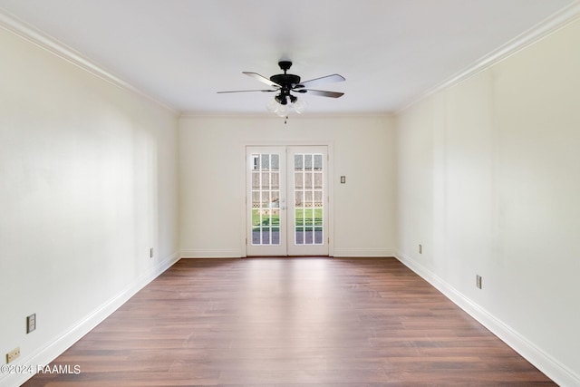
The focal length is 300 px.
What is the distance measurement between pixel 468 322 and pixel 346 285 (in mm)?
1397

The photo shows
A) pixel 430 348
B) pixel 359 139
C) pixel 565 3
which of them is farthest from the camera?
pixel 359 139

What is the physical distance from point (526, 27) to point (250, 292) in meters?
3.57

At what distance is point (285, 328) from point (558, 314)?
6.73 feet

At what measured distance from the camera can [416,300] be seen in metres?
3.37

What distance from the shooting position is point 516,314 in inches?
95.7

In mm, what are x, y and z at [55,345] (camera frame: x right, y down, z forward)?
(-1845, 1199, 2340)

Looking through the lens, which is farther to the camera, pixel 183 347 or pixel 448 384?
pixel 183 347

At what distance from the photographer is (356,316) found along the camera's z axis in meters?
2.96

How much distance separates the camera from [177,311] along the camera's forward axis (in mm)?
3125

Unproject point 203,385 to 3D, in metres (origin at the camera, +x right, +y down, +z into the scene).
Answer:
(-0.58, 1.30, 2.01)

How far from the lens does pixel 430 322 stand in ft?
9.37

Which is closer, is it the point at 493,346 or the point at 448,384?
the point at 448,384

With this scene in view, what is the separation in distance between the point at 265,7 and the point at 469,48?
179 centimetres

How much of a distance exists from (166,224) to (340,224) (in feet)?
9.47

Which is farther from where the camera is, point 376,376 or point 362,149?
point 362,149

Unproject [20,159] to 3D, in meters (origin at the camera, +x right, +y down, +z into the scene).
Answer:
(-1.88, -0.24, 2.07)

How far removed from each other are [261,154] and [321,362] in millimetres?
3675

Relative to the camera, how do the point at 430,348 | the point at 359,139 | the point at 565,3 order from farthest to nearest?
the point at 359,139 → the point at 430,348 → the point at 565,3

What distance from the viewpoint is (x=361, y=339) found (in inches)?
101

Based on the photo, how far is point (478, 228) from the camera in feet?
9.53

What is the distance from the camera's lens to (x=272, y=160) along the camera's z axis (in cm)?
528

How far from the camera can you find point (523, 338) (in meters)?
2.34
